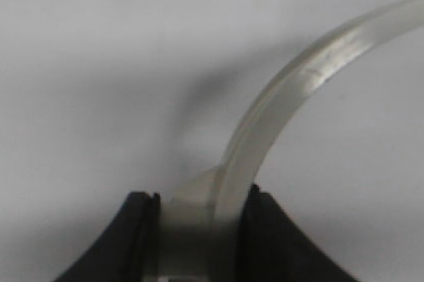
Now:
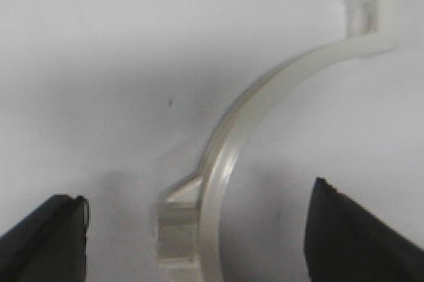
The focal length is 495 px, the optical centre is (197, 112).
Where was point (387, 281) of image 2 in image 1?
on the gripper
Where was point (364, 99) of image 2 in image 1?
out of view
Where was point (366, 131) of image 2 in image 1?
out of view
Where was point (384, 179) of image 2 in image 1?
out of view
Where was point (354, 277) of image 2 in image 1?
on the gripper
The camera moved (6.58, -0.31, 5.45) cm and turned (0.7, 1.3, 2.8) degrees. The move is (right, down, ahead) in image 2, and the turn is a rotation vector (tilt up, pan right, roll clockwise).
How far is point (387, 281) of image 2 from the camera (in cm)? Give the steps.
Same point in image 1: it moves with the camera, so can't triangulate
Estimated depth: about 8.5 cm
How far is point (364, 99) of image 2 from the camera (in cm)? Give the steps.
Same point in image 1: out of view, so can't triangulate
Estimated depth: about 17.3 cm
